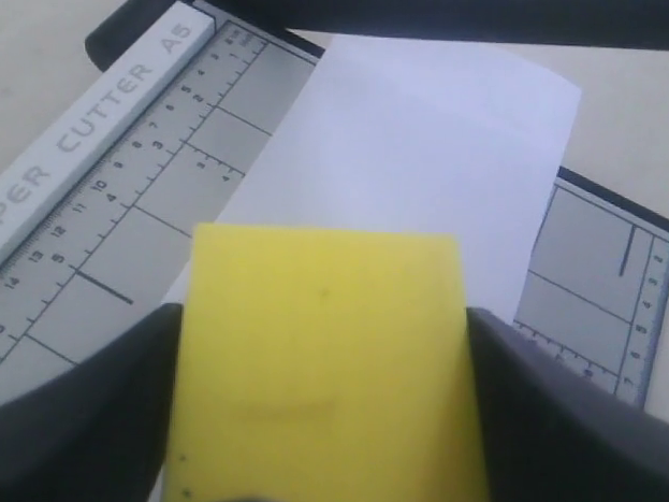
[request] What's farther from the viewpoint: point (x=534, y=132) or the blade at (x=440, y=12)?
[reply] point (x=534, y=132)
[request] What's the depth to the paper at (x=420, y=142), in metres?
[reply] 0.216 m
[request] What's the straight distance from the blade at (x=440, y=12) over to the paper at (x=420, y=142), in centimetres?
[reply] 5.2 cm
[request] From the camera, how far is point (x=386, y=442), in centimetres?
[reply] 6.6 cm
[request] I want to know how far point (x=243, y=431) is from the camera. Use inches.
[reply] 2.7 in
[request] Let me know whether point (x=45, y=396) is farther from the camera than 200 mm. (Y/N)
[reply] N
